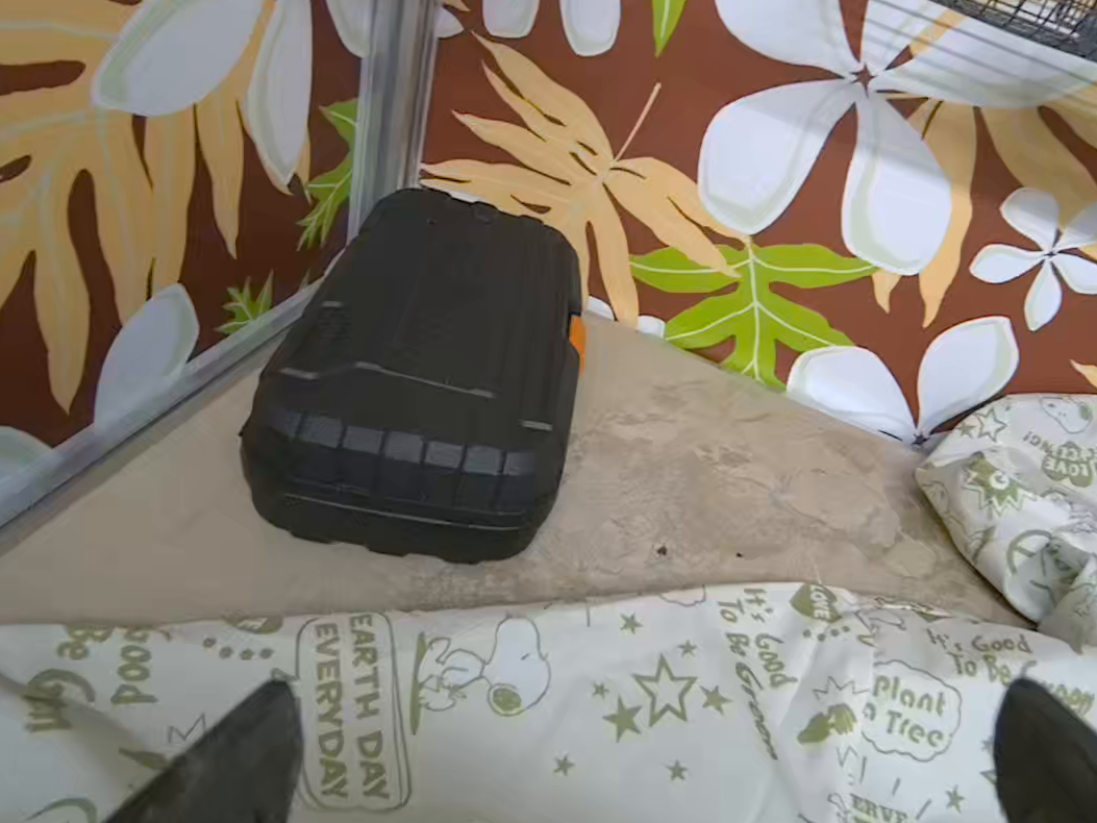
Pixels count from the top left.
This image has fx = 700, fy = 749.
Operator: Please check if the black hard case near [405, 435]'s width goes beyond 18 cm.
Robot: nope
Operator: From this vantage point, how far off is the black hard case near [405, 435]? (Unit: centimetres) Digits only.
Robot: 29.5
